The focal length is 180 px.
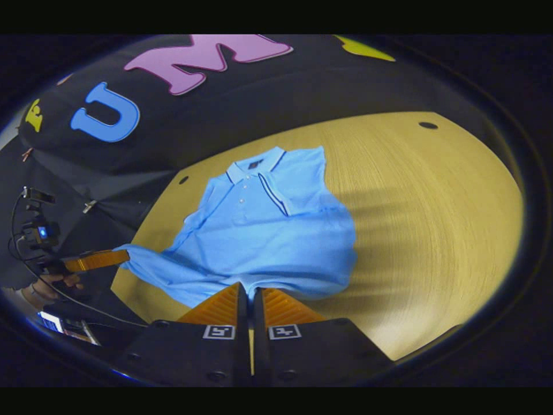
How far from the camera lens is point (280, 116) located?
48.2 centimetres

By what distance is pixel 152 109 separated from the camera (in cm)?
33.6

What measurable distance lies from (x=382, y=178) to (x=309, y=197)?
15.2 cm

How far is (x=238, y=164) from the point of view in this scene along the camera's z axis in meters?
0.482

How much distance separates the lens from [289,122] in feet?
1.665

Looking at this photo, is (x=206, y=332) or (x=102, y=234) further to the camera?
(x=102, y=234)

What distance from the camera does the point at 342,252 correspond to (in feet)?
0.710

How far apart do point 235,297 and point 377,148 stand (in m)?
0.411

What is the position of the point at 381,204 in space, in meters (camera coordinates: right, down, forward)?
(0.170, -0.010, 0.237)

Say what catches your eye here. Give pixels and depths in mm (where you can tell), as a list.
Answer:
- shirt [270, 230]: 283 mm
- table [425, 202]

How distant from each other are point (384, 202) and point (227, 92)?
476 mm

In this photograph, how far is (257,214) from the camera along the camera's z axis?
32.5 cm

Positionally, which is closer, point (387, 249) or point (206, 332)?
point (206, 332)

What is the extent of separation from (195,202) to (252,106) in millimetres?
372

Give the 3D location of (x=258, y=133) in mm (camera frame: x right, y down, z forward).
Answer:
(-52, -295, 556)

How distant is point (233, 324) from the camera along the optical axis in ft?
0.233

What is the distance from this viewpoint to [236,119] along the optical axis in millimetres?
480

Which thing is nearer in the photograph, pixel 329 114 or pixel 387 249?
pixel 387 249
